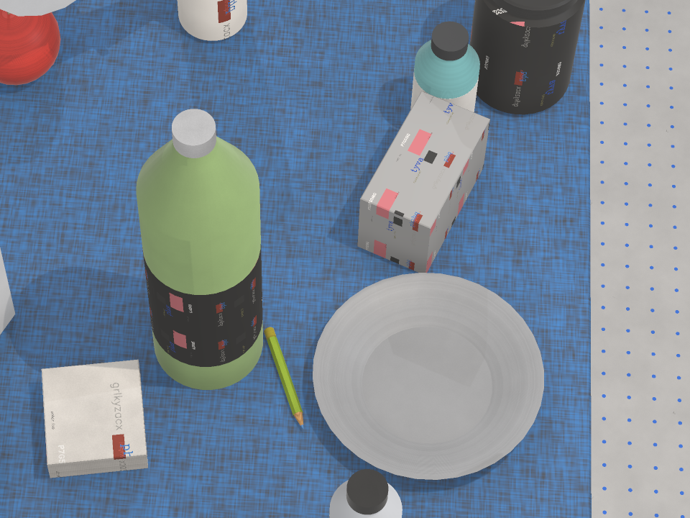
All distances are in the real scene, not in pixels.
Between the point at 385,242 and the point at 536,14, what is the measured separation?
0.725 feet

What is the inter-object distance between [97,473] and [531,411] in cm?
34.2

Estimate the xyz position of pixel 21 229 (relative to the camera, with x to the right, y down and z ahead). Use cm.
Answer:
(-26.7, -2.5, 179.5)

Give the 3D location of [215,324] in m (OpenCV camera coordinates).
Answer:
(-0.097, 0.050, 1.633)

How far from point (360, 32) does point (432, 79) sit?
0.507ft

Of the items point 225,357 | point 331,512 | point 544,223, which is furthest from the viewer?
point 544,223

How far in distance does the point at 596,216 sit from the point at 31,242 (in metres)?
1.064

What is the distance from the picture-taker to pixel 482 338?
1.745 meters

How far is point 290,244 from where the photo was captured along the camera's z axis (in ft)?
5.884

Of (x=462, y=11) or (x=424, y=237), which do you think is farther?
(x=462, y=11)

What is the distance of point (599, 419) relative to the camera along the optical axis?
2.547 meters

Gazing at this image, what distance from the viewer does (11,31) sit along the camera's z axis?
1809mm

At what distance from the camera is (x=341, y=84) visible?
1.875 m

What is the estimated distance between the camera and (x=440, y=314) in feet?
5.754

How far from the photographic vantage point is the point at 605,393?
8.410ft

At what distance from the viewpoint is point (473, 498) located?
1.682 m

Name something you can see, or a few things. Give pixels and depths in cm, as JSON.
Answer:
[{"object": "plate", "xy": [428, 375], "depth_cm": 173.1}, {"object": "box", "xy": [94, 419], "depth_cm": 168.0}]

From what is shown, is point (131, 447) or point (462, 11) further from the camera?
point (462, 11)
